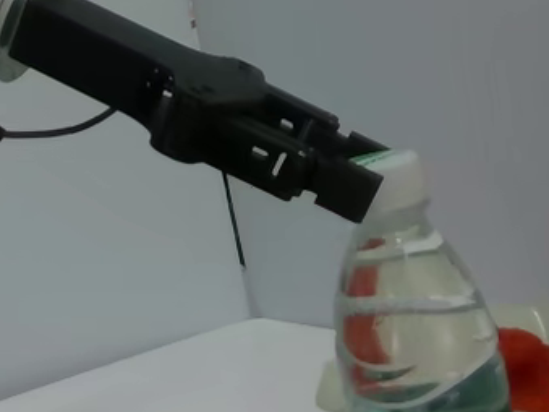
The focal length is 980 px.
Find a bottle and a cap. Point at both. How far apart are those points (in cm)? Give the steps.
Bottle: pixel (417, 333), depth ≈ 36.0 cm
Cap: pixel (405, 190), depth ≈ 36.9 cm
Difference in the image plane ≈ 5.2 cm
Depth difference = 36.9 − 36.0 = 0.9 cm
Total distance = √(difference in the image plane² + depth difference²) = √(5.2² + 0.9²) = 5.3 cm
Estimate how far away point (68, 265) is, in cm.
88.6
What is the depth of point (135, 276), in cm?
90.9
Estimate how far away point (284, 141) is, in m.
0.370
